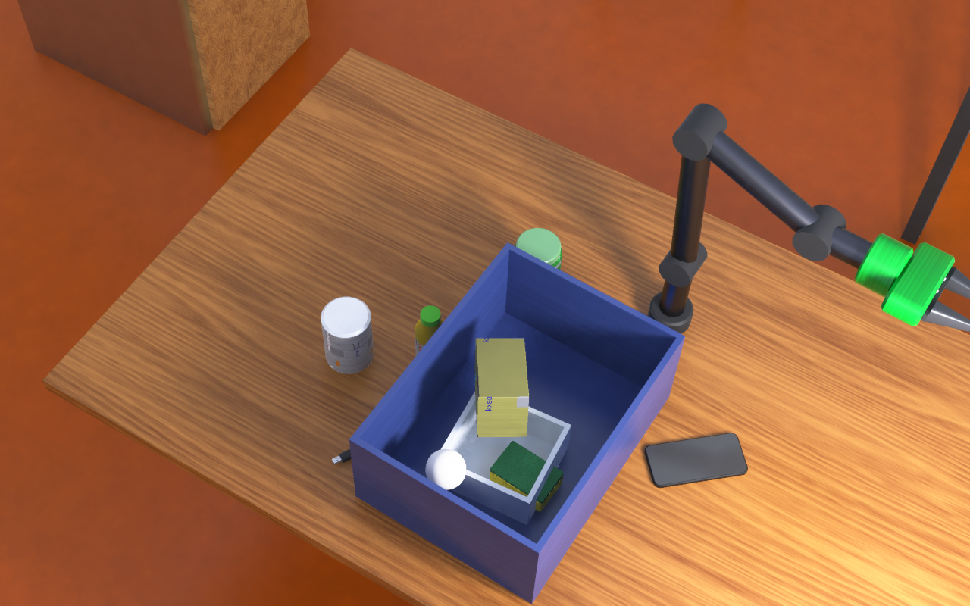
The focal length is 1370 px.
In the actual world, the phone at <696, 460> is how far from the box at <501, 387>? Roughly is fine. ~0.3 m
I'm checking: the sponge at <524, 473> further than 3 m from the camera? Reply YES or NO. NO
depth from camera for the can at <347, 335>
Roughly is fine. ~2.0 m
